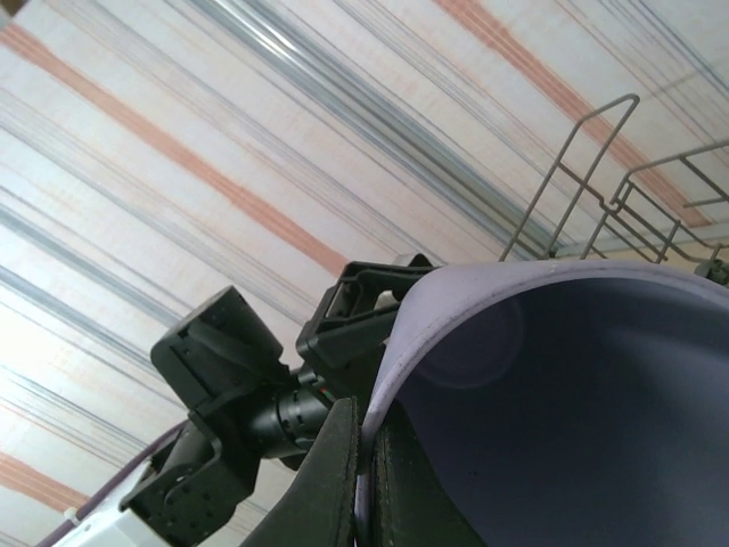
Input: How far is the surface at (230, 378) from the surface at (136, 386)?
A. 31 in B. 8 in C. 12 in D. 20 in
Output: D
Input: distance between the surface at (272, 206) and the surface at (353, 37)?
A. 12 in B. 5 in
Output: A
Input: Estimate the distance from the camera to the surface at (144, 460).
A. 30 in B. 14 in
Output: B
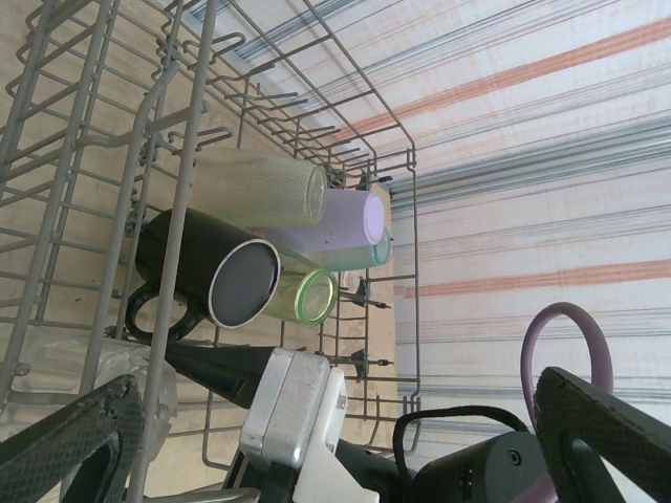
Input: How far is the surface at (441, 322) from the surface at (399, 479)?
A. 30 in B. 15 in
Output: A
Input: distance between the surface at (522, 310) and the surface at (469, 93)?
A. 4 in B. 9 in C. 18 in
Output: C
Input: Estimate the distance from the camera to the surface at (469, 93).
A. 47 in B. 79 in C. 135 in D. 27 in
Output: D
